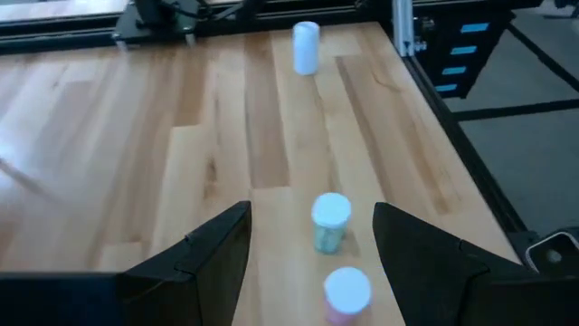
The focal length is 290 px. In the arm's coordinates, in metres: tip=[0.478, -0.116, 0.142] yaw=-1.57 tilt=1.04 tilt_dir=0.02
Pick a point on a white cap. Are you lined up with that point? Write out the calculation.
White cap: pixel (346, 283)
Spot straight below the gripper: (313, 314)
Offset right in the image ≈ 0.020 m
Offset up in the image ≈ 0.004 m
Image right, in the arm's axes = (cos(yaw), sin(yaw)) = (cos(-1.57), sin(-1.57)) = (0.001, -1.000)
Image up, in the arm's axes = (-sin(yaw), cos(yaw)) = (1.000, 0.001)
Move = offset right · image right + offset up · image up = 0.020 · (0.001, -1.000) + 0.004 · (1.000, 0.001) = (0.004, -0.020) m
New position = tip + move = (0.478, -0.116) + (0.004, -0.020) = (0.482, -0.136) m
Length of the move = √(0.004² + (-0.020)²) = 0.02040 m
Lined up (within 0.02 m)? 0.02040 ≥ 0.02, so no
